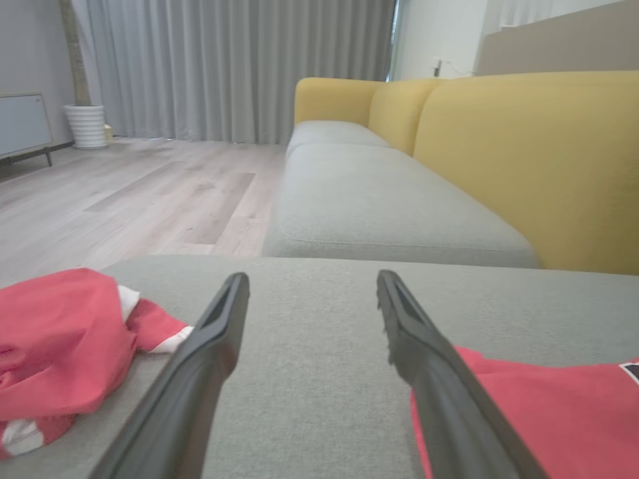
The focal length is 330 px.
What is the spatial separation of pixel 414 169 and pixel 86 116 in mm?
3029

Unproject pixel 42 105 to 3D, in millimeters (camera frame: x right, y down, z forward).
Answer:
(-1881, -917, 2126)

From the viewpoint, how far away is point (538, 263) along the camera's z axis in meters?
0.696

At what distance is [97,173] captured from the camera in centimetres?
217.0

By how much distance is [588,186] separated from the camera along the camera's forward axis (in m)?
0.613

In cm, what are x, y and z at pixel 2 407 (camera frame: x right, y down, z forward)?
(-19.6, 10.4, 18.2)

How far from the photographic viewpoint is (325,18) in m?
3.286

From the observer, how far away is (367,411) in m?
0.238

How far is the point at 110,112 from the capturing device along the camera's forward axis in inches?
138.30

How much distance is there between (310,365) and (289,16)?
12.435 feet

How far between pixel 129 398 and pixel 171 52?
3.953 meters

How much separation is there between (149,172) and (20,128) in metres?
0.799

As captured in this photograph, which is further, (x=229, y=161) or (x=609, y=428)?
(x=229, y=161)

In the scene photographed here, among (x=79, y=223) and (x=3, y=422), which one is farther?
(x=79, y=223)

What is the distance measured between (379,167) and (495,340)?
2.737ft

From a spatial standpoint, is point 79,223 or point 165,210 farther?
point 165,210

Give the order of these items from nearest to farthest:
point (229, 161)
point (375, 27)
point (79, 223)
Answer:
point (79, 223)
point (229, 161)
point (375, 27)

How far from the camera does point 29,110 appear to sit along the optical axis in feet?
6.652

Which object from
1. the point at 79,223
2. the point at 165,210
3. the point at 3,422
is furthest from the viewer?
the point at 165,210

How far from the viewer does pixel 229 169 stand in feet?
8.285

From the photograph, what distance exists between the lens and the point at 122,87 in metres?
3.428

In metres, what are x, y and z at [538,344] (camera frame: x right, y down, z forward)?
(0.213, 0.102, 0.312)

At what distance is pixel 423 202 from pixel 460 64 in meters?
1.509
